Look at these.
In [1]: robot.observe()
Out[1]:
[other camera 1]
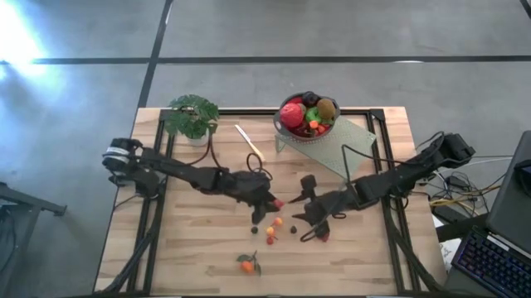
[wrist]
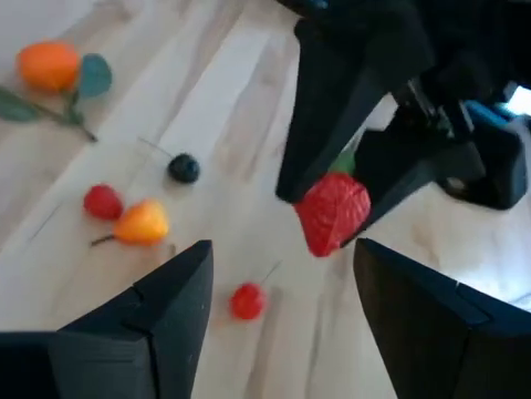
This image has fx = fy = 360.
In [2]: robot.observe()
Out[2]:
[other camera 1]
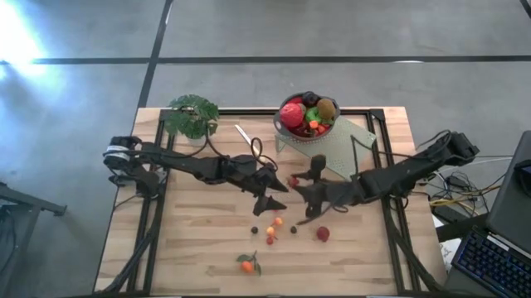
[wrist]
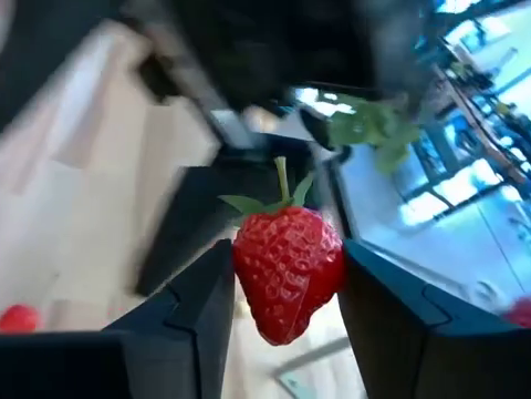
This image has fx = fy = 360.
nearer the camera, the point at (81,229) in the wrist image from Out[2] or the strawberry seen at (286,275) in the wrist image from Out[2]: the strawberry seen at (286,275) in the wrist image from Out[2]
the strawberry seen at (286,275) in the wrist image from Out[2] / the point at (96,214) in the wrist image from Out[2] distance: 28.7 cm
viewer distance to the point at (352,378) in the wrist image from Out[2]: 44.0 cm
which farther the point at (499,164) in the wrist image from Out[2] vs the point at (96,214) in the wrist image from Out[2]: the point at (499,164) in the wrist image from Out[2]
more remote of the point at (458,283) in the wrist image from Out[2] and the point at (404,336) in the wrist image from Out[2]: the point at (458,283) in the wrist image from Out[2]
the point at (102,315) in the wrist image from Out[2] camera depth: 28.6 cm
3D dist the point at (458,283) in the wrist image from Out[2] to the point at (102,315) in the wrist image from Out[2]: 347.0 cm
